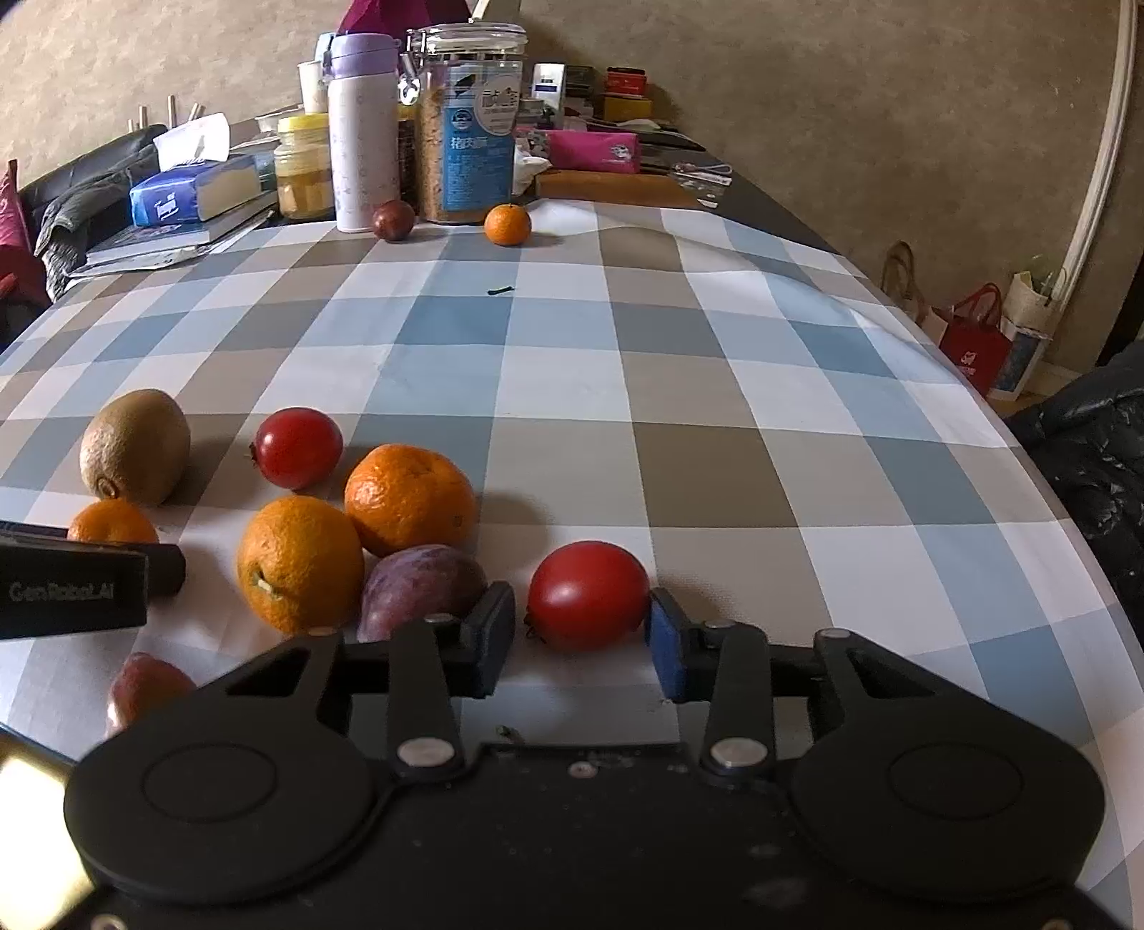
Prompt: If I exchange the positions of the kiwi at (134, 446) and the dark round fruit at (394, 220), which way does the dark round fruit at (394, 220) travel in this photo, right or left?
1) right 2) left
Response: 2) left

Prompt: Pushing the kiwi at (134, 446) in a straight line until it touches the red tomato at (588, 594): which way does the kiwi at (134, 446) travel in the camera's view, left or right?
1) left 2) right
Response: 2) right

Prompt: Starting a slow upward pan at the bottom of the picture, which would a viewer see before the other: the small mandarin at (508, 224) or the red tomato at (588, 594)?
1) the red tomato 2) the small mandarin
Response: 1) the red tomato

Prompt: For an observer way out past the small mandarin at (508, 224) and the purple fruit at (419, 587), facing the camera, which would be the foreground object, the purple fruit at (419, 587) or the small mandarin at (508, 224)?
1) the purple fruit 2) the small mandarin
Response: 2) the small mandarin

Prompt: If the camera were level and pointing due north, would the tissue pack at (194, 188) be toward the west or east?
1) west 2) east
Response: 1) west

Prompt: If paint floods the photo upward from the bottom, does the purple fruit at (419, 587) stay clear of it longer than the white bottle at (363, 136)?
1) yes 2) no
Response: 2) no

